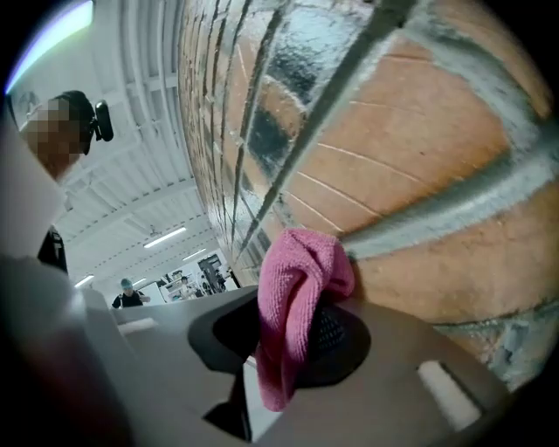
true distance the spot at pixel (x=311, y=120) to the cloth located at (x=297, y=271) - 8 cm
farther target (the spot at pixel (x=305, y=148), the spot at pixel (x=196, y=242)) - the spot at pixel (x=196, y=242)
